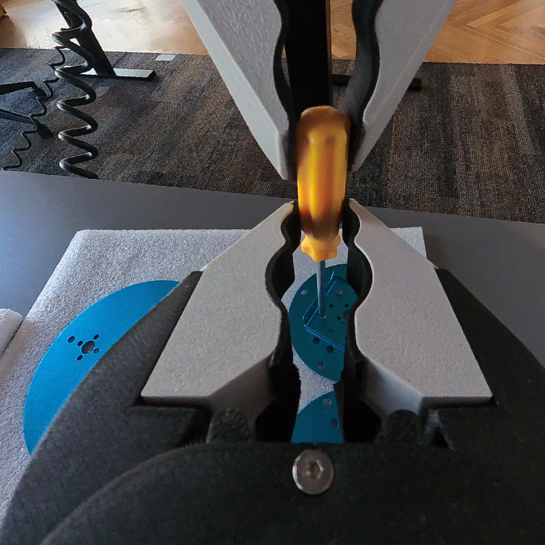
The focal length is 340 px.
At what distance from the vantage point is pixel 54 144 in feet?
5.39

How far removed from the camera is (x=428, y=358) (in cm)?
6.9

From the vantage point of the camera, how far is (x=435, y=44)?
5.387ft

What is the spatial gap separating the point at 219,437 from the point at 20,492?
0.097 feet

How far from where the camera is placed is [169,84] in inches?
70.63

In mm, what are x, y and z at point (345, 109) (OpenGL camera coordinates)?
(23, 50, -97)

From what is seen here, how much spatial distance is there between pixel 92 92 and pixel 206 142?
42.76 inches

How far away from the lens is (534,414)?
0.06m

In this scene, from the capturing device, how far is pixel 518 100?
1305 millimetres

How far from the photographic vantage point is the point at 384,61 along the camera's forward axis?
0.08 meters

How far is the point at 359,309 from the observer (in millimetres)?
82

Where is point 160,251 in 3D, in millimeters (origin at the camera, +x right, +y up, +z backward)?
(-83, 20, -280)

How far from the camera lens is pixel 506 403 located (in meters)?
0.06

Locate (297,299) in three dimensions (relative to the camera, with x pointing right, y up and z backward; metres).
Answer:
(0.019, -0.016, -0.234)

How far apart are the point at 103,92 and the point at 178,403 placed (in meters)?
2.20

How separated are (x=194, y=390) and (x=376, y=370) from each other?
3.6 centimetres

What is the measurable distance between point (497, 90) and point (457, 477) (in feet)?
6.18
